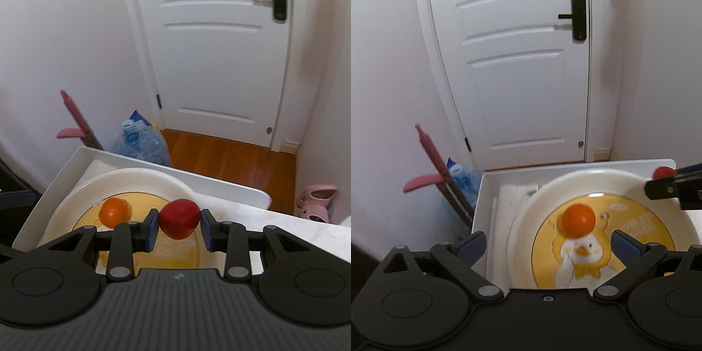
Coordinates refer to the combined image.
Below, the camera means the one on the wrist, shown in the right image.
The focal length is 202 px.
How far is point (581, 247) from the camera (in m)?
0.207
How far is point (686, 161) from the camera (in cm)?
56.7
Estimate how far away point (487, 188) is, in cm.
23.9
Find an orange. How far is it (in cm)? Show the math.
Pixel: (578, 221)
Opposite edges: (578, 203), (578, 238)
Size in pixels = 238 − 203 = 35 px
True size ≈ 3.5 cm
Distance = focal length × true size ÷ size in pixels = 202 × 3.5 ÷ 35 = 20.2 cm
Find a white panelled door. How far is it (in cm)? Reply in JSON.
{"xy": [524, 81], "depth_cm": 95.0}
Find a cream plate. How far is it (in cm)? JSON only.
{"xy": [605, 178], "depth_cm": 24.1}
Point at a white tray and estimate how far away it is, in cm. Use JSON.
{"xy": [486, 194], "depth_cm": 23.3}
